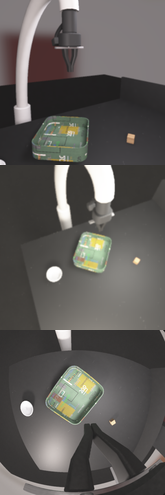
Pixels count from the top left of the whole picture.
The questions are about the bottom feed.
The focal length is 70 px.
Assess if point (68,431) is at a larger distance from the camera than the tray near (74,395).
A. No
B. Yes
B

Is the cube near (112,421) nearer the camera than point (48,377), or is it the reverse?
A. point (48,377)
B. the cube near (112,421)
A

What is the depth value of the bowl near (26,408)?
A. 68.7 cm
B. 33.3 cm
B

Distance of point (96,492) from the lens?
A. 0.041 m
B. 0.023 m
B

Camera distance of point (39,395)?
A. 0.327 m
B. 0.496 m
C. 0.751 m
A

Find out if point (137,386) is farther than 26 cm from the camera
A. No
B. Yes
B

